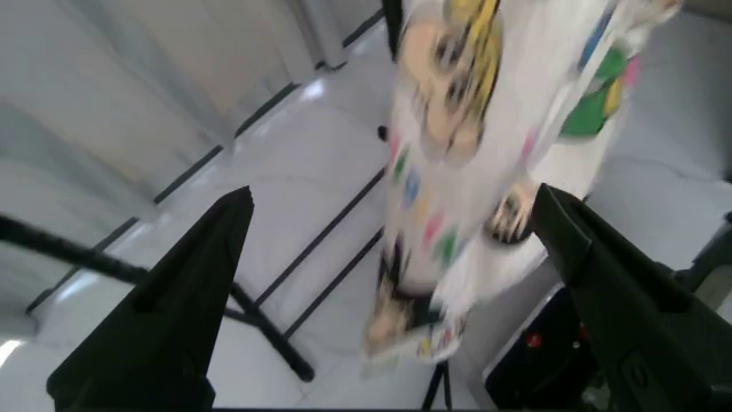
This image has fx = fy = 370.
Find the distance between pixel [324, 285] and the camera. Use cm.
112.0 cm

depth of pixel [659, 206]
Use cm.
100.5 cm

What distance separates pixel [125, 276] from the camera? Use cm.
62.2 cm

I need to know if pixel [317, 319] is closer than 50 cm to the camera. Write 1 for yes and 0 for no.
0

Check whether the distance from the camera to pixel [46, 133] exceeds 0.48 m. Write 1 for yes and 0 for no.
1

